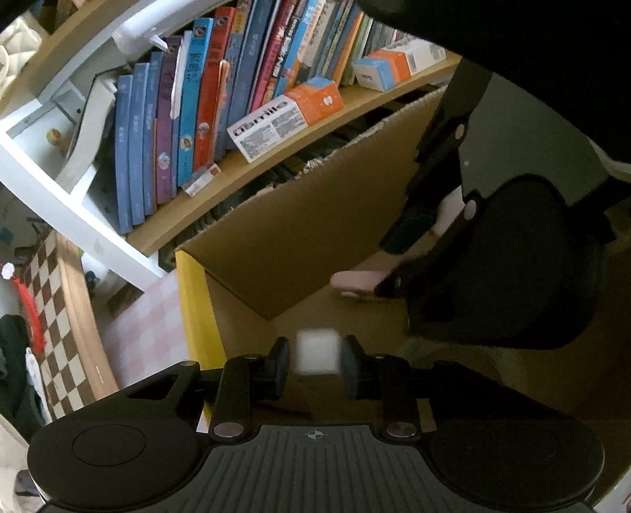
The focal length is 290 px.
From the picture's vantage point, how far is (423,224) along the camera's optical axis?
149 millimetres

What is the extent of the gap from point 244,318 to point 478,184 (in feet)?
0.57

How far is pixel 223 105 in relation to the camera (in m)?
0.32

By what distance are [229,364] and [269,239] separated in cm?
11.2

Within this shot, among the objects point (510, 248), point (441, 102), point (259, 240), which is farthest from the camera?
point (259, 240)

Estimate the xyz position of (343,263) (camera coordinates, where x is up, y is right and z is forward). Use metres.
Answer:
(0.007, 0.022, 0.241)

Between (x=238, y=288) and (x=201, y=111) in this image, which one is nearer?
(x=238, y=288)

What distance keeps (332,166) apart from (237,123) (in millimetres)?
238

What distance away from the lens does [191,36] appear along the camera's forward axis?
0.24m

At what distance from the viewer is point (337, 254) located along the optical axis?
22.9 centimetres

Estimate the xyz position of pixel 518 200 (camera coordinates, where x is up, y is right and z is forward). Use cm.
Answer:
(1.9, 5.4, 6.4)

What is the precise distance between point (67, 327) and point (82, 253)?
0.14m

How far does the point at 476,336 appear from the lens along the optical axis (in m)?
0.07

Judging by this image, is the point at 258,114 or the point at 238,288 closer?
the point at 238,288

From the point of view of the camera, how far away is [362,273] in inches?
8.61

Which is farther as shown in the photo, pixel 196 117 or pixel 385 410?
pixel 196 117

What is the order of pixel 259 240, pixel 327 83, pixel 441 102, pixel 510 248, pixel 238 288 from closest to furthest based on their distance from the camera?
pixel 510 248, pixel 441 102, pixel 259 240, pixel 238 288, pixel 327 83

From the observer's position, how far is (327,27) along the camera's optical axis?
0.29 meters

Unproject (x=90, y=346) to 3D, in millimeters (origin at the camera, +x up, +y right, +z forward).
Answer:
(-89, -270, 267)

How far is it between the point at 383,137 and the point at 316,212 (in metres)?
0.07

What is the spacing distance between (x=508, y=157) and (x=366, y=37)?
388 millimetres

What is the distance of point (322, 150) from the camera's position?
46.9 cm

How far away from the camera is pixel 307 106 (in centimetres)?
31.7
